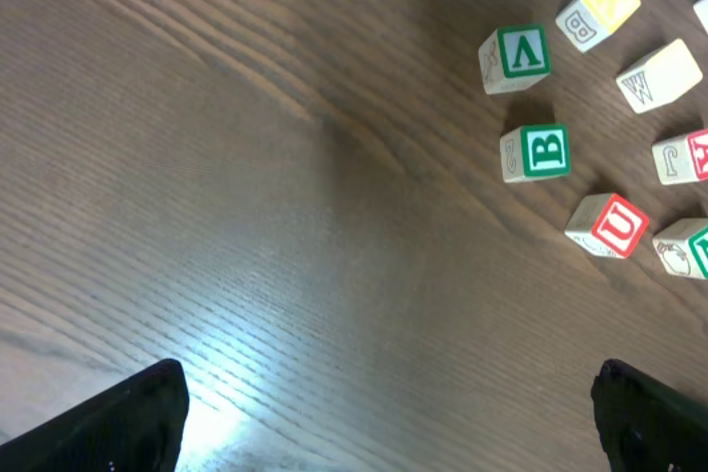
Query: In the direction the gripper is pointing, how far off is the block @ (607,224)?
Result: Roughly 16.6 cm ahead of the tips.
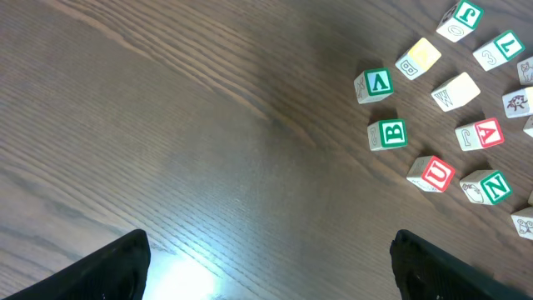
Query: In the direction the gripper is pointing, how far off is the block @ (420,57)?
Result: Roughly 25.3 cm ahead of the tips.
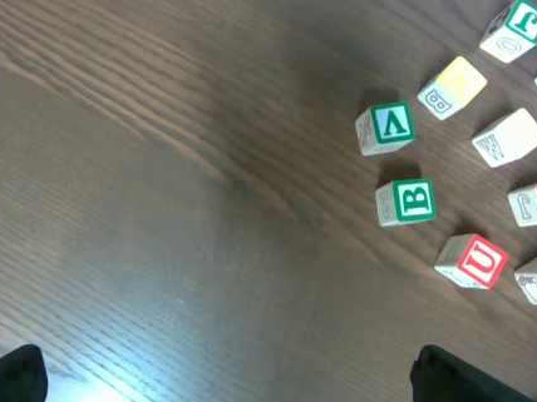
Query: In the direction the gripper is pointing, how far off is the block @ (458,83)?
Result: Roughly 25.3 cm ahead of the tips.
